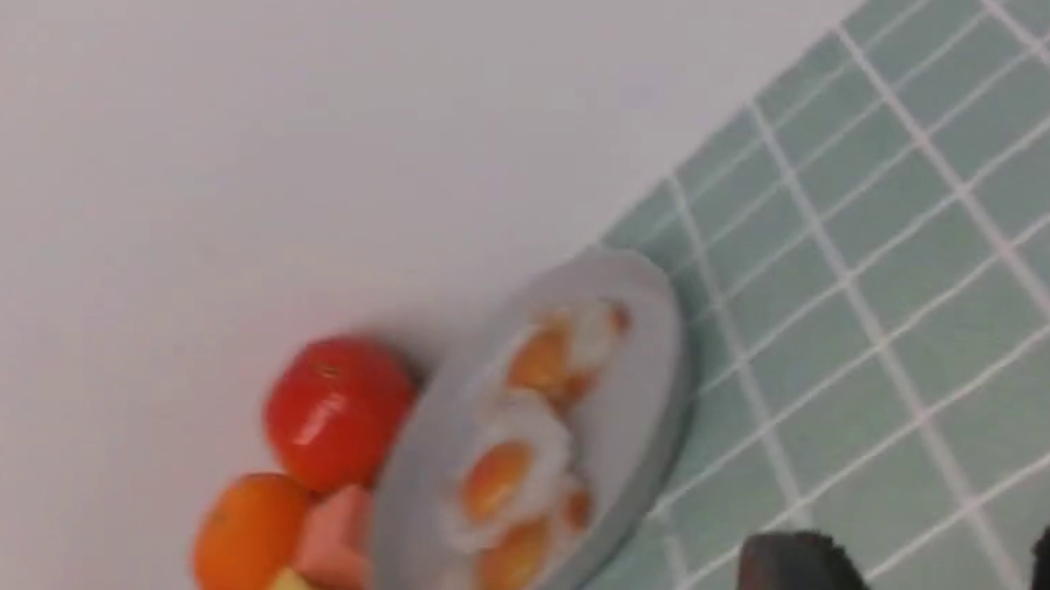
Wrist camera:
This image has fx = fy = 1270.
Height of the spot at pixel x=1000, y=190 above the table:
0 mm
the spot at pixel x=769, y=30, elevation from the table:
18 mm
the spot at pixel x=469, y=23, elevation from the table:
123 mm
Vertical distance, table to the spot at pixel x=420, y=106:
113 mm
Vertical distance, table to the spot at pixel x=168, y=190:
175 mm
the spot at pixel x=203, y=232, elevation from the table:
149 mm
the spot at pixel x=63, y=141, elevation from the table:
227 mm
